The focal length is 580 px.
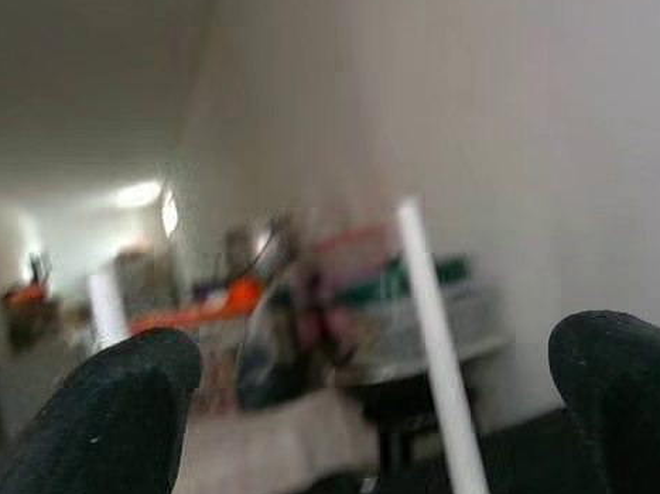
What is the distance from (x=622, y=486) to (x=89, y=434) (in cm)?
7.0

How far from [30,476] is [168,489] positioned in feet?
0.090

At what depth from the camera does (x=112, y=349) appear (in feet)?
0.268

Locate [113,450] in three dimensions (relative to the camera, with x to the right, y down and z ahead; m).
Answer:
(-0.026, 0.024, 0.068)

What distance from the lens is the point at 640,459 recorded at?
0.072 metres

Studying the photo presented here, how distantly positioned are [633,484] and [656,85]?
0.957m

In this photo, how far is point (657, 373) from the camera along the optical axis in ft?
0.235

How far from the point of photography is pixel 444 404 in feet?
2.058

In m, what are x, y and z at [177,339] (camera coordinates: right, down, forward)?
(-0.025, 0.015, 0.093)

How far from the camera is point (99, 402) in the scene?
70mm

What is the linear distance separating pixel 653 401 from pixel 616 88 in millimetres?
990

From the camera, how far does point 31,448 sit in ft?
0.207

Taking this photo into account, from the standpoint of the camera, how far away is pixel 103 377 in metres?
0.074

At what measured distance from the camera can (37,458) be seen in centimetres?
6.2

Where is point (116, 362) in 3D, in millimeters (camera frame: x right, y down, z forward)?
(-29, 16, 78)

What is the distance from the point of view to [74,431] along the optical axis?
0.066 m
